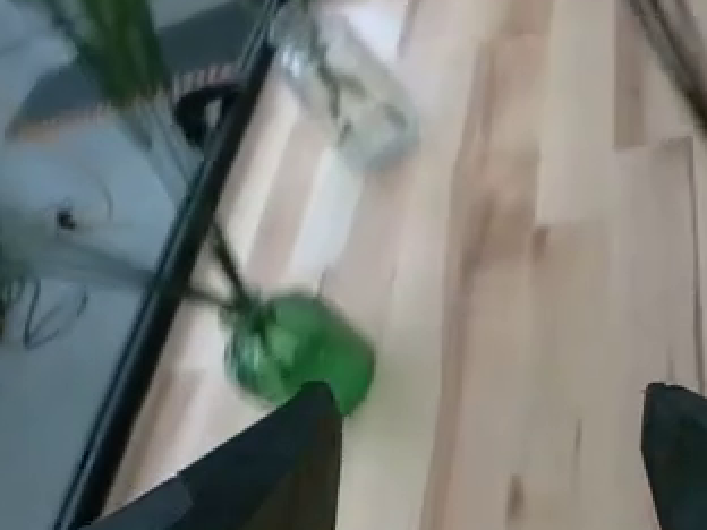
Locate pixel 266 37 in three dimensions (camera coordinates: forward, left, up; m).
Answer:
(0.694, 0.079, 0.210)

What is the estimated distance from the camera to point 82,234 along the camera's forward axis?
2624mm

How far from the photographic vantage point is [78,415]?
206.9 cm

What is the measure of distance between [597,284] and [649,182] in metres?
0.066

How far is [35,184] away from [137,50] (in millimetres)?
3017

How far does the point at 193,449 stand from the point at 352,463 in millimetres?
122

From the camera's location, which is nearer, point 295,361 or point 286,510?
point 286,510

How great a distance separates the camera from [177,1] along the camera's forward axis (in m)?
3.390

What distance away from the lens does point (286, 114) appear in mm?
623

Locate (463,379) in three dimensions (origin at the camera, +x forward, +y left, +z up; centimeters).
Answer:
(37.7, -5.8, -6.0)

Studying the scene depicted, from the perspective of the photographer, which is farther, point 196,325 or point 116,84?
point 196,325

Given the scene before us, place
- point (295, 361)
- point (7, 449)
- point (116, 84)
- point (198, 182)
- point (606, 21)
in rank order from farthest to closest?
point (7, 449) → point (198, 182) → point (606, 21) → point (295, 361) → point (116, 84)

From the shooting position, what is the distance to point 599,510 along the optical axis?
0.984 feet

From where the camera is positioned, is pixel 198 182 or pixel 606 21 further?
pixel 198 182

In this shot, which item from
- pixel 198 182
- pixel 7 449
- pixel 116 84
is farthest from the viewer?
pixel 7 449

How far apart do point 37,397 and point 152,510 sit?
2.369 m

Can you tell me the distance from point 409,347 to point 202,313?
183mm

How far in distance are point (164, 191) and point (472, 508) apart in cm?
228.5

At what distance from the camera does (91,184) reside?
9.204 feet

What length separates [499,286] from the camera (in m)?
0.397

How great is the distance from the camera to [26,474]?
80.45 inches

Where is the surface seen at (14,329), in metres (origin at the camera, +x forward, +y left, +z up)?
(2.517, 1.103, -0.214)

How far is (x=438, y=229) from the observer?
450 millimetres
